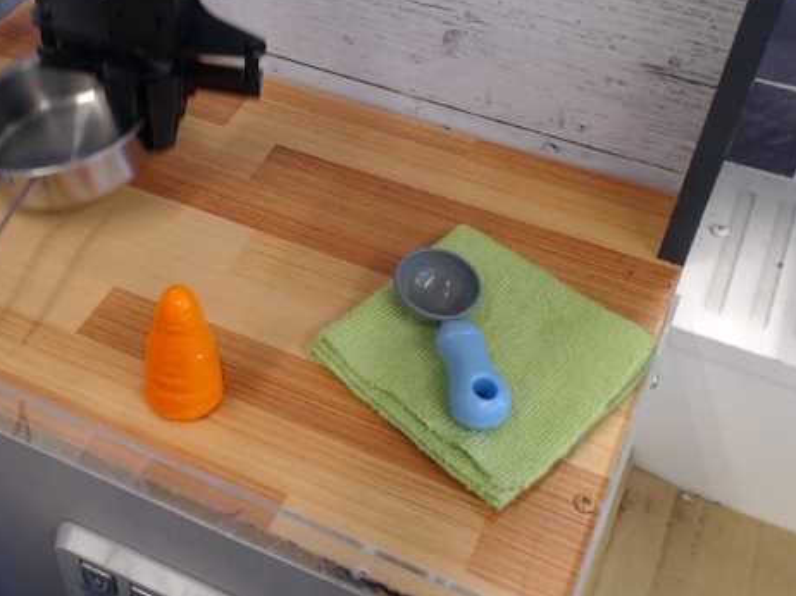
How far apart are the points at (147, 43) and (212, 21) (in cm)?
3.2
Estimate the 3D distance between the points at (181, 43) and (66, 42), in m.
0.059
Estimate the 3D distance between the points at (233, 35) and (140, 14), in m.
0.043
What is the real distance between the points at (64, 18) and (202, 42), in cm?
6.1
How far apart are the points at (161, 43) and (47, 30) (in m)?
0.056
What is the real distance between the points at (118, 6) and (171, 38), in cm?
2.6
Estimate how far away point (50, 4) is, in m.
0.459
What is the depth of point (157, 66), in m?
0.466
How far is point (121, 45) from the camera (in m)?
0.450
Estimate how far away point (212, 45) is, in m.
0.450
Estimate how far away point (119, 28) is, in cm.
44.3
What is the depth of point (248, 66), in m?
0.460
